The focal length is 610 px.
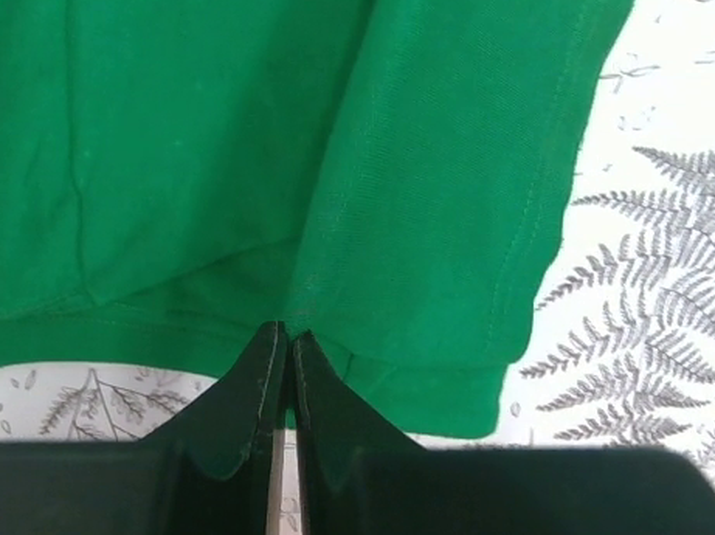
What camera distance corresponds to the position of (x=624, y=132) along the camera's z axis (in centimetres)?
22.6

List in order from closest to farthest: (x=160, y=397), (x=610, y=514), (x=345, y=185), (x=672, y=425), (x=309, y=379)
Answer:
1. (x=610, y=514)
2. (x=309, y=379)
3. (x=345, y=185)
4. (x=160, y=397)
5. (x=672, y=425)

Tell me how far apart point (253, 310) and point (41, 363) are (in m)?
0.08

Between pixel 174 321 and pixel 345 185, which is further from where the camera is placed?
pixel 174 321

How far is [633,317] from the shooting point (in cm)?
25.5

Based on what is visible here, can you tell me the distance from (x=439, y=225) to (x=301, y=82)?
0.06 m

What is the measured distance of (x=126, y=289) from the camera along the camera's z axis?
203mm

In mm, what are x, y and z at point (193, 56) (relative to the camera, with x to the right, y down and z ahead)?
(-51, -65, 183)

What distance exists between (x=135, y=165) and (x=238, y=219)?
38 millimetres

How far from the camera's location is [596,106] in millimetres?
220

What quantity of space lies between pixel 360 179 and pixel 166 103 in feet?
0.22

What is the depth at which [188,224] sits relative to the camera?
20.1 cm

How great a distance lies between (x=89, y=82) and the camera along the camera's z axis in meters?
0.18

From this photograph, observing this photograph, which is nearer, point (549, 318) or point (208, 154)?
point (208, 154)

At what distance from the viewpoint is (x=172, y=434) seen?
0.261 ft

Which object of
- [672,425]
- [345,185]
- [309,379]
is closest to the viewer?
[309,379]

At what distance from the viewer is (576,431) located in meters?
0.27

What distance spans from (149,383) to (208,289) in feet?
0.16

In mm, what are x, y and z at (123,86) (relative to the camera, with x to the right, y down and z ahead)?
(-73, -56, 182)

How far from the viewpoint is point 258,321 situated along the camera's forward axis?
22.1cm

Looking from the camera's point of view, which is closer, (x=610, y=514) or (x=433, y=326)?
(x=610, y=514)

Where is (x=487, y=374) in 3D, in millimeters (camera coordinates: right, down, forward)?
(49, 41, 238)

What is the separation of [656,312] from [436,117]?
0.431 feet
